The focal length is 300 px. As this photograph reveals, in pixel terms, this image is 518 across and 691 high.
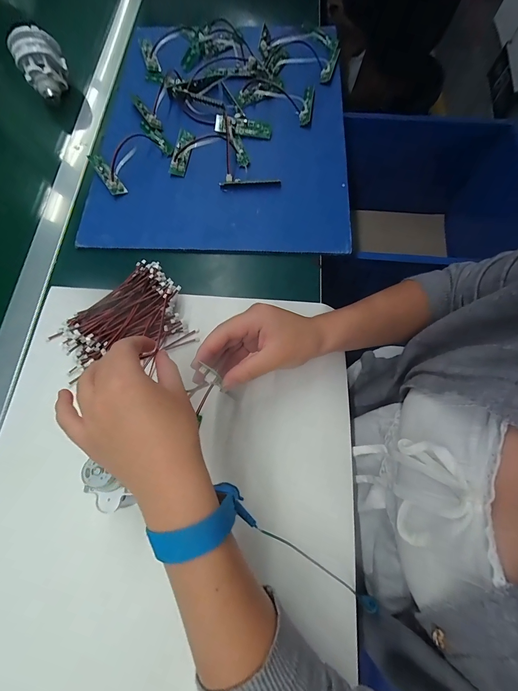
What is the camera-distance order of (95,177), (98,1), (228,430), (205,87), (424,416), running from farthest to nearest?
(98,1)
(205,87)
(95,177)
(228,430)
(424,416)

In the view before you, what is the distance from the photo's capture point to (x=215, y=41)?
48.4 centimetres

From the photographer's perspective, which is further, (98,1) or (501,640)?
(98,1)

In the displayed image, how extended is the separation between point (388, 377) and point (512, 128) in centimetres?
80.0

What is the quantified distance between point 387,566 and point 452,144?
0.878 metres

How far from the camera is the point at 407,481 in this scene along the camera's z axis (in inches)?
9.90

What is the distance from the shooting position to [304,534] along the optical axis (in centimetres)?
29.3

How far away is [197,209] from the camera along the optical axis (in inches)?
16.39

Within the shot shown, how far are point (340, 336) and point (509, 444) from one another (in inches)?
5.93

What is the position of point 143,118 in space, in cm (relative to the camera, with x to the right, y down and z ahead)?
(-17.5, -34.2, 45.4)

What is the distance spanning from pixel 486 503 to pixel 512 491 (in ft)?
0.059

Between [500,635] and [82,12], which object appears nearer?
[500,635]

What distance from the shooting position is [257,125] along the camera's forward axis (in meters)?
0.438

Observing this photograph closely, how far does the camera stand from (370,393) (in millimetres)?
398

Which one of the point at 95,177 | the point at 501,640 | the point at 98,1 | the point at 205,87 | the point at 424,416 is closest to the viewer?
the point at 501,640

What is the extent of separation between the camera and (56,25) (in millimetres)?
873

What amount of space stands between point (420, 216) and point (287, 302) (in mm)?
844

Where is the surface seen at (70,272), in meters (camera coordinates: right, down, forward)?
(-0.245, -0.095, 0.391)

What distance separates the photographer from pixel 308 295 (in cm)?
37.1

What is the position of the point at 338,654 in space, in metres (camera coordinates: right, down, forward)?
(0.070, 0.270, 0.263)

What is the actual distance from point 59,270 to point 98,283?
55 mm

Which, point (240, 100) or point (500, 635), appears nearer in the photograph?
point (500, 635)

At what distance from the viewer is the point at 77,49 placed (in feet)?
3.021
